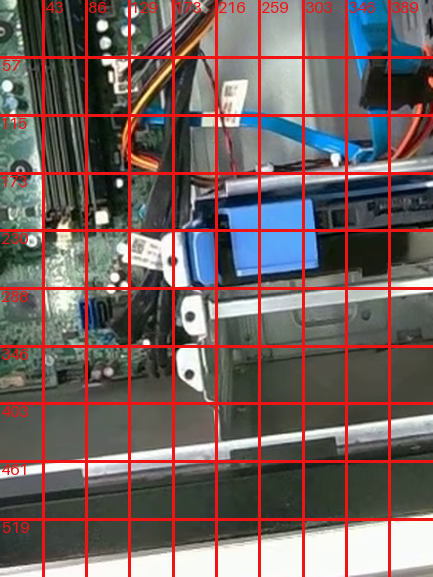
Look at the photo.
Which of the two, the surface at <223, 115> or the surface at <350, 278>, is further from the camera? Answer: The surface at <223, 115>.
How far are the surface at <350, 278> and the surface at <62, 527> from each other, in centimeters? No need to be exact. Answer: Around 11 cm.
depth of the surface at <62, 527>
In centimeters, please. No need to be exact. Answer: Around 18 cm.
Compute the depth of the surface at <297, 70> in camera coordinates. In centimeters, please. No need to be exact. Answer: Around 32 cm.
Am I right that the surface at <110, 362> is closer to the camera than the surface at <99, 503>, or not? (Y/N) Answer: N.
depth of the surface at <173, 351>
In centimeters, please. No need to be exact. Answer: Around 32 cm.
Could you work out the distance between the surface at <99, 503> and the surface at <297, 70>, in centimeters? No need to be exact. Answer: Around 25 cm.
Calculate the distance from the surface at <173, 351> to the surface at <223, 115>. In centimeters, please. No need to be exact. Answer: Around 13 cm.
